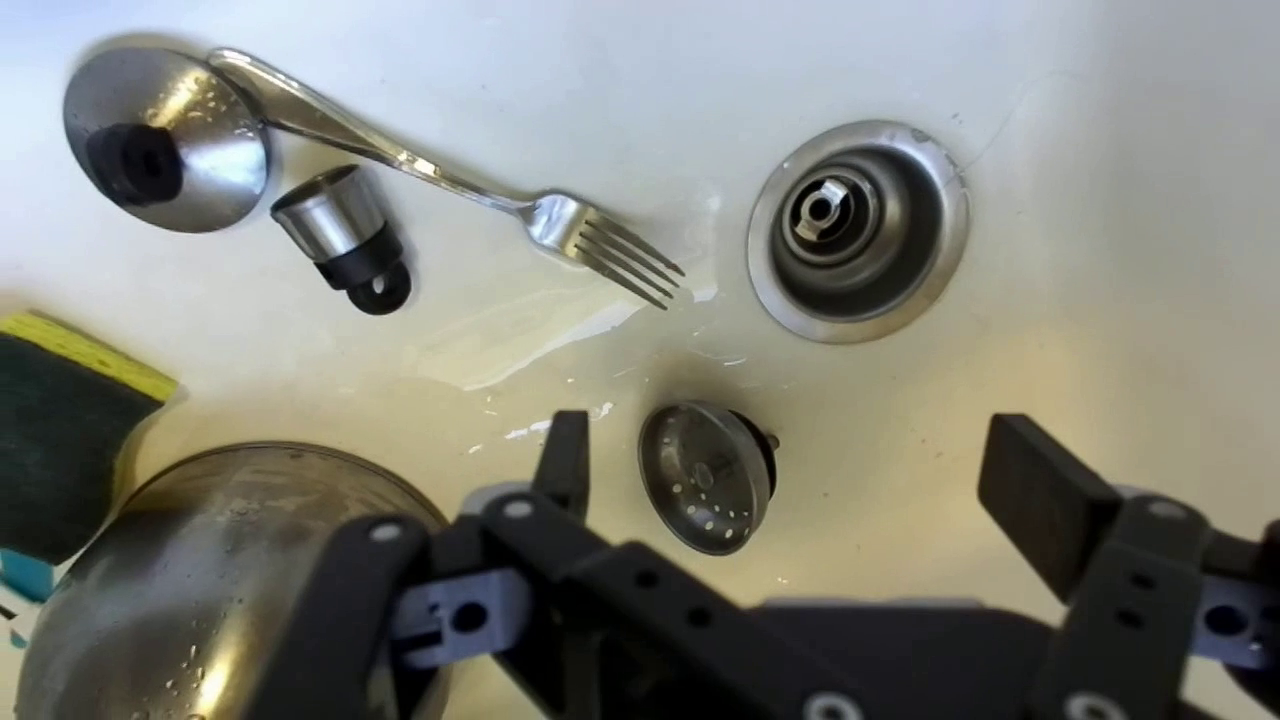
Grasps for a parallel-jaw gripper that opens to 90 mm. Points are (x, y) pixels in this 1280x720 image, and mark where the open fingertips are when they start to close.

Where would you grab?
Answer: [[602, 299], [652, 210]]

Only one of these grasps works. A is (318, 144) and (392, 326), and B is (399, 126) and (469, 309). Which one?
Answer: A

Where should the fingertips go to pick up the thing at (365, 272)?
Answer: [[301, 262], [416, 220]]

